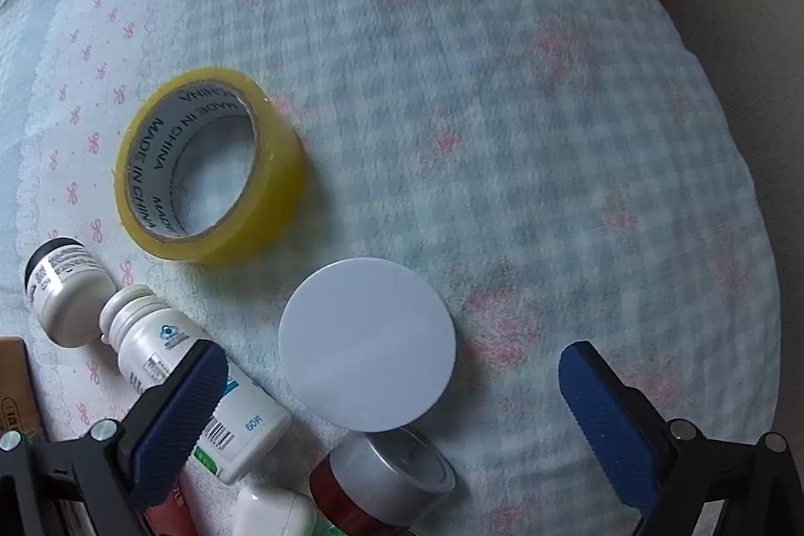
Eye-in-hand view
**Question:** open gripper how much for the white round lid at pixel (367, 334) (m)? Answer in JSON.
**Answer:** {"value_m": 0.075}

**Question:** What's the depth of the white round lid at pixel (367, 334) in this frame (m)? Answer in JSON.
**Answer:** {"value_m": 0.158}

